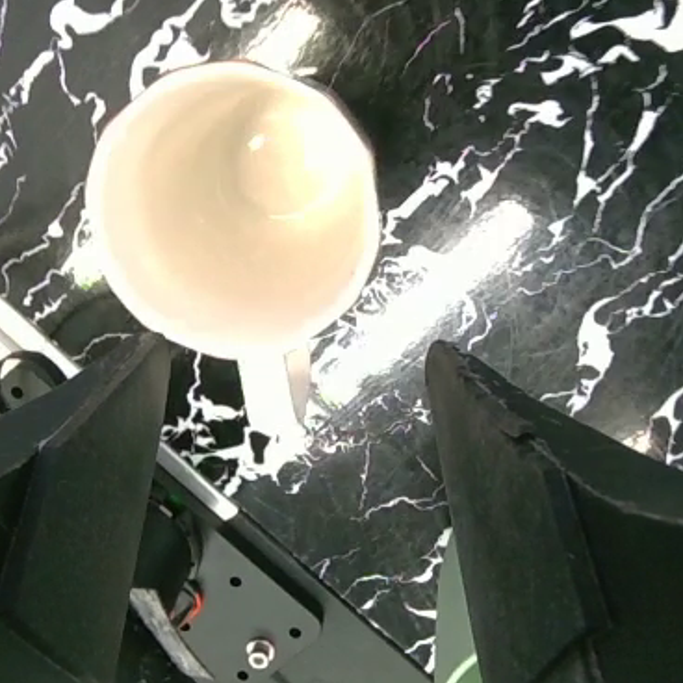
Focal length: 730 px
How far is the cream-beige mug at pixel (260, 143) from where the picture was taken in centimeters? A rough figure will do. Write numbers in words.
Thirty centimetres.
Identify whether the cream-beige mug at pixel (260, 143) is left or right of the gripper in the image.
Left.
